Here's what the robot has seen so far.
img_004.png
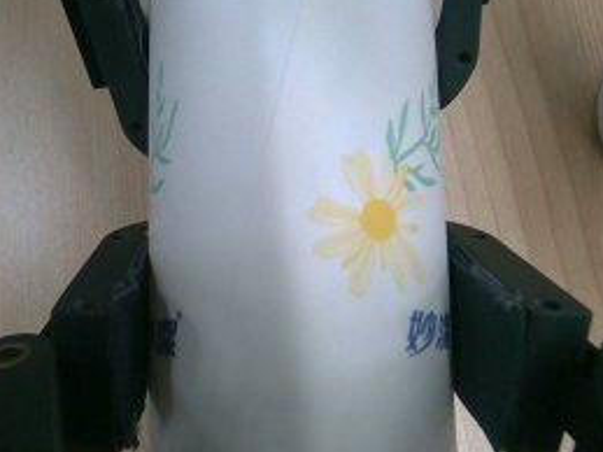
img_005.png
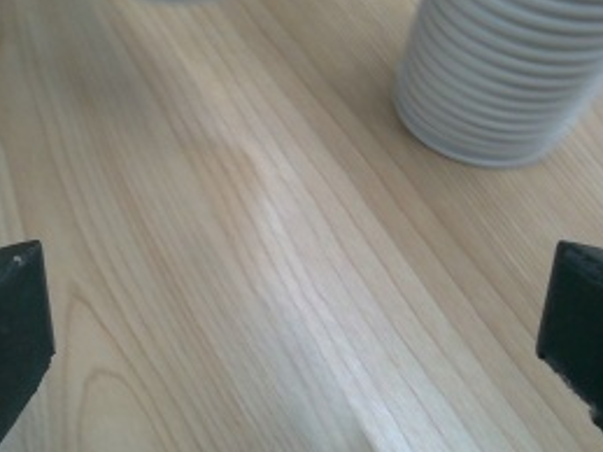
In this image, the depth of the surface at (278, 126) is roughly 8.4 inches.
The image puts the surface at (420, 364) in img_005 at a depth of 6.5 inches.
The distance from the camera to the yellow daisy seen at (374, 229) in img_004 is 2.9 inches.
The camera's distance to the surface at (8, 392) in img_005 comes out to 2.6 inches.
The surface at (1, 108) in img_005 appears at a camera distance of 8.1 inches.
